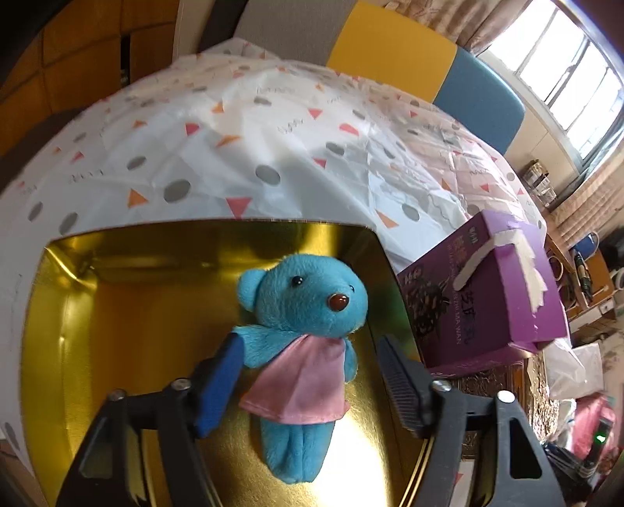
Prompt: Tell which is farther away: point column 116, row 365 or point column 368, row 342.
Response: point column 368, row 342

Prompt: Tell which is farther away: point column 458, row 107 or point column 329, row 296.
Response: point column 458, row 107

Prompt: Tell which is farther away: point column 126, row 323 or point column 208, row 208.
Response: point column 208, row 208

